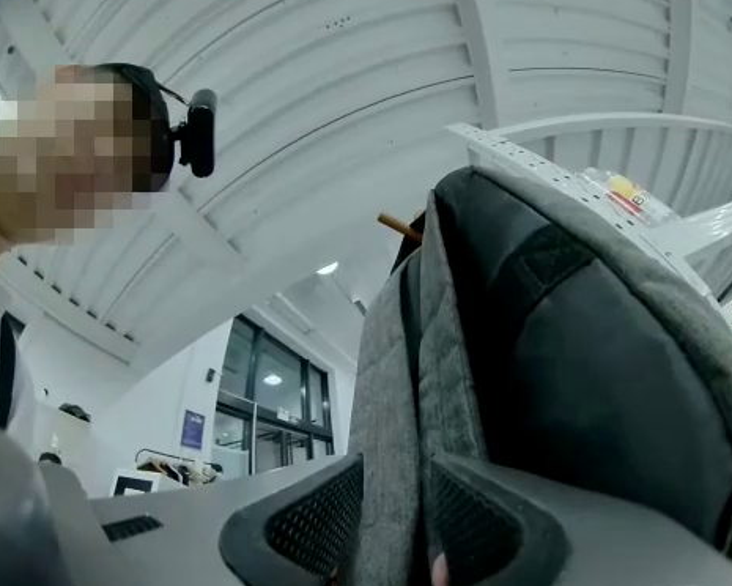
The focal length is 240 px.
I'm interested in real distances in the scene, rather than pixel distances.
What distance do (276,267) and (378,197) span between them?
77.3 cm

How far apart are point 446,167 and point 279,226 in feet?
3.62

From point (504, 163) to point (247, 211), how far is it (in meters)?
1.47

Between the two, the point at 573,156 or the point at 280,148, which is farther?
the point at 280,148

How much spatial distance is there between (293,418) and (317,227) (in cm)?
370.4

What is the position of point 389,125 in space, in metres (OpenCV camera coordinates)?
(0.104, -0.926, 1.202)

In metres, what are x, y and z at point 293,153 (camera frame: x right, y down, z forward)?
(-0.410, -0.774, 1.255)

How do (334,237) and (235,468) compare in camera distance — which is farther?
(235,468)

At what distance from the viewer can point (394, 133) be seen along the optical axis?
1.23 meters

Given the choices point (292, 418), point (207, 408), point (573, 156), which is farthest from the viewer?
point (292, 418)

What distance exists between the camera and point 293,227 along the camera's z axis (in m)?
1.53

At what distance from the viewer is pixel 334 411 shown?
4.56 meters

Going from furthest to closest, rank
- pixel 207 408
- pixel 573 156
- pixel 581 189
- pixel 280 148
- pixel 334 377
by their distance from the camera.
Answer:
pixel 334 377 > pixel 207 408 > pixel 280 148 > pixel 573 156 > pixel 581 189

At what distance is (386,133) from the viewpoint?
1228 mm

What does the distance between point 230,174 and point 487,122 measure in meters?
1.48

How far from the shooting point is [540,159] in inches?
11.69

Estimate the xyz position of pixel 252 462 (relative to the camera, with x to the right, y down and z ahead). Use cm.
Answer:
(-175.7, 239.8, 286.0)

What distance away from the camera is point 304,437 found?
156.02 inches

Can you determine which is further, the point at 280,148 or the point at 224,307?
the point at 224,307

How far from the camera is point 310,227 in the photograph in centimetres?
152.5

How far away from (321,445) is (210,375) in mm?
2618

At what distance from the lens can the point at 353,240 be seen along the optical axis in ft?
5.01

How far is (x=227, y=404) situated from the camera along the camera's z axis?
3061 millimetres
